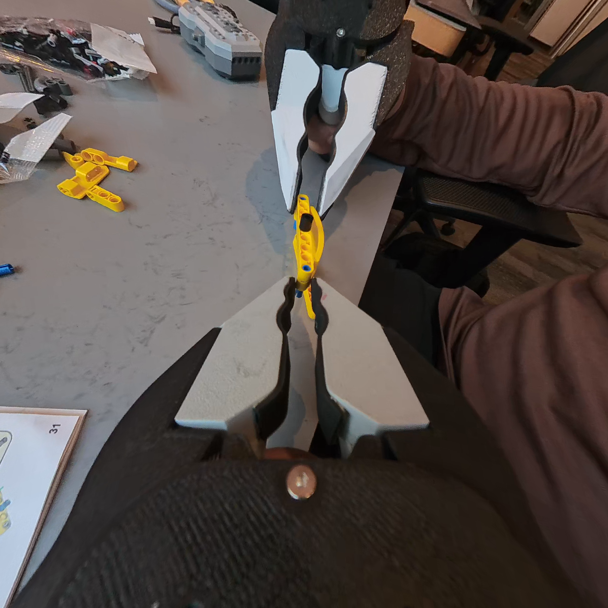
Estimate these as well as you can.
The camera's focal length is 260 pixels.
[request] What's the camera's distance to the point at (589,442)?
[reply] 16.8 centimeters
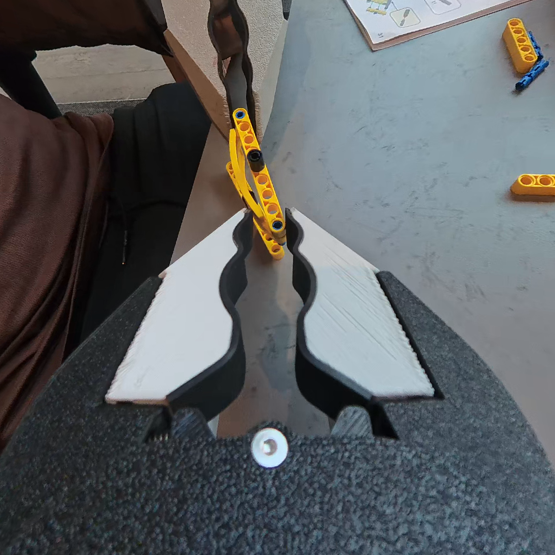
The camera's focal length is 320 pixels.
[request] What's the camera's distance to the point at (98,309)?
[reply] 28.5 centimeters
